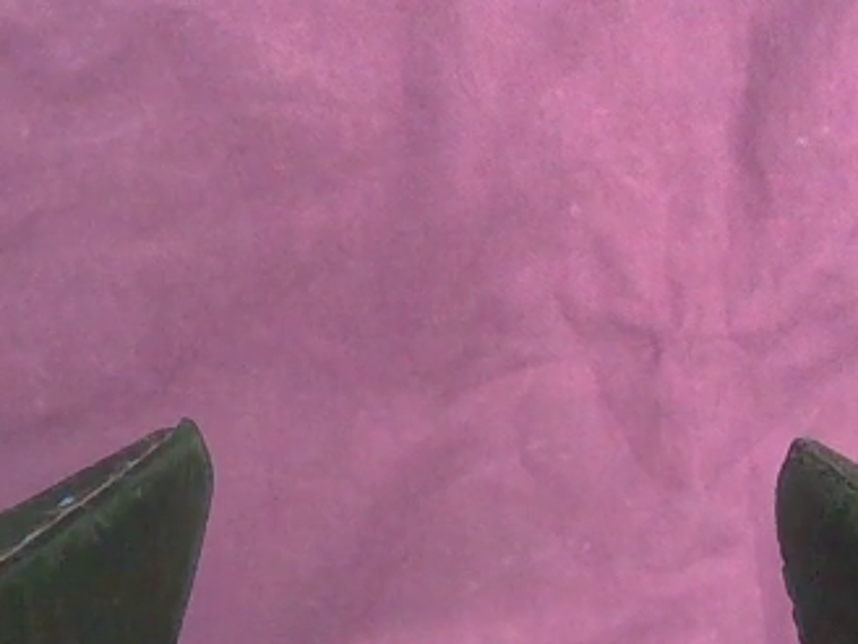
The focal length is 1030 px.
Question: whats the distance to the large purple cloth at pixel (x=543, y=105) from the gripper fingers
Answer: 79mm

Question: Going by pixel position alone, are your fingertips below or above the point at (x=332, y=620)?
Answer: above

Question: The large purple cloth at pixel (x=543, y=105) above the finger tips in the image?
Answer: yes

